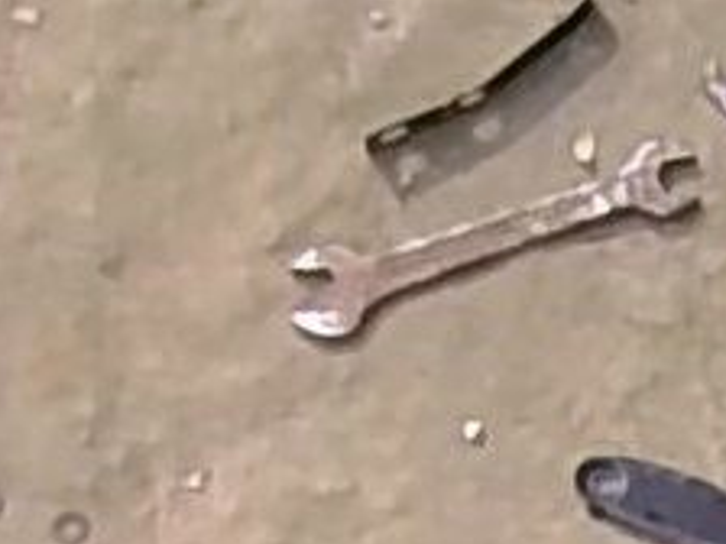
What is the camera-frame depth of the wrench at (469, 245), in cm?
70.6
